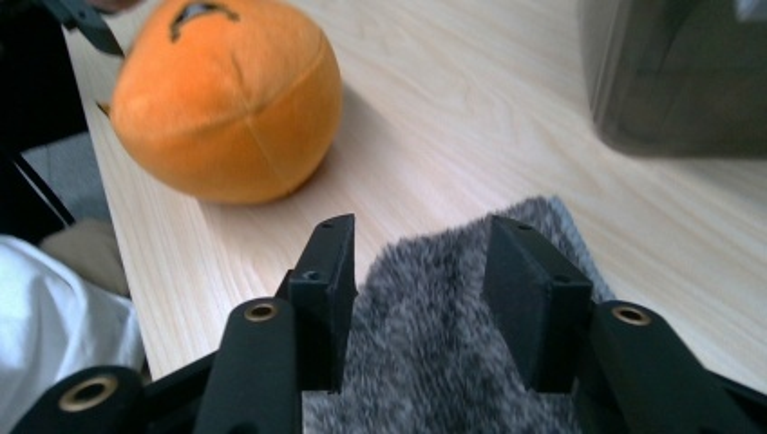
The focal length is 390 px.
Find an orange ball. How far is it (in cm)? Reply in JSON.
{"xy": [225, 113], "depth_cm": 16.9}
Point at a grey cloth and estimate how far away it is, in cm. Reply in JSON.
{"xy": [429, 375], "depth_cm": 13.7}
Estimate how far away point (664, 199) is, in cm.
19.9
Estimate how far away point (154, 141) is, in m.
0.176
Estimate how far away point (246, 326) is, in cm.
6.7
